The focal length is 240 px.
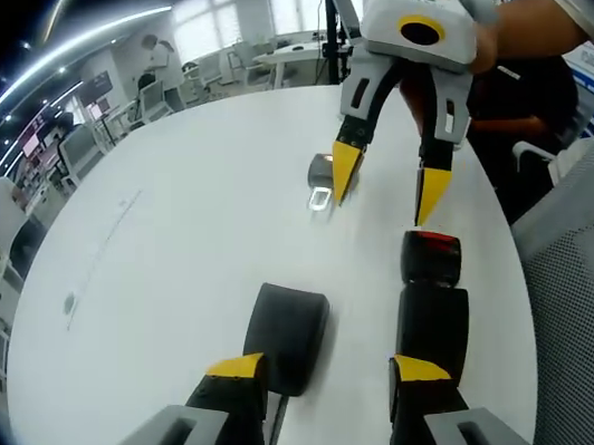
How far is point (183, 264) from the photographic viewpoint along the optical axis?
0.776 ft

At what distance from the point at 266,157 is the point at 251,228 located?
5.37 inches

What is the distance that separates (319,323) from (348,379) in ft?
0.16

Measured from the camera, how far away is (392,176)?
272 millimetres

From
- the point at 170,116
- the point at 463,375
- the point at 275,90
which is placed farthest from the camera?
the point at 170,116

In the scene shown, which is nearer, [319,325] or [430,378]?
[430,378]

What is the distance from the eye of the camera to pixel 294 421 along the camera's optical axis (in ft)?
0.41

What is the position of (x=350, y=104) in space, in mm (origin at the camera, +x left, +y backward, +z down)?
(-39, -166, -94)

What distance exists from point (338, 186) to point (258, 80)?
7.204 ft

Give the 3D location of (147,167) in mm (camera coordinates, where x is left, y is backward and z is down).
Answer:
(324, -429, -123)

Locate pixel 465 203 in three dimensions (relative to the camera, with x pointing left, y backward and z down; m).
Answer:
(-0.194, -0.226, -0.027)

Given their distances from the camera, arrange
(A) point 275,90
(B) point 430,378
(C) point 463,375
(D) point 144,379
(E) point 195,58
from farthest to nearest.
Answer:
(E) point 195,58 > (A) point 275,90 > (D) point 144,379 > (C) point 463,375 > (B) point 430,378

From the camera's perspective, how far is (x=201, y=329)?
0.604ft

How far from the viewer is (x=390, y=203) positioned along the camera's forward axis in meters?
0.24

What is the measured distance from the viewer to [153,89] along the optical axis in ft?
5.64

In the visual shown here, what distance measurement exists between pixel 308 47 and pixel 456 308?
2.10 m

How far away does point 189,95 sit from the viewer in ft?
9.39

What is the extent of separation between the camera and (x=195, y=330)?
18.4 centimetres

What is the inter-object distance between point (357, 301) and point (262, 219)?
5.32 inches

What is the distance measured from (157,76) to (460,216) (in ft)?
9.37

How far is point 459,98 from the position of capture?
5.15 inches

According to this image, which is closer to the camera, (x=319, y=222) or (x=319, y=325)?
(x=319, y=325)
